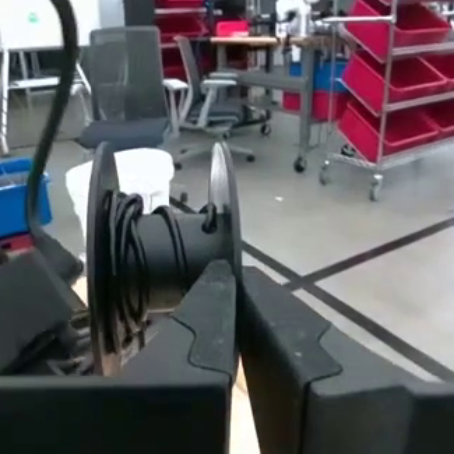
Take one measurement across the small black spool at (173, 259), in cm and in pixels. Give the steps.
Physical size ≈ 3.8 cm
Opposite edges: (87, 259), (240, 259)
Size in the image = 240 - 87 = 153 px
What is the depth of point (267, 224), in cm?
271.6
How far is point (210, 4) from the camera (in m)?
4.406
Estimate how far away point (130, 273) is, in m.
0.122
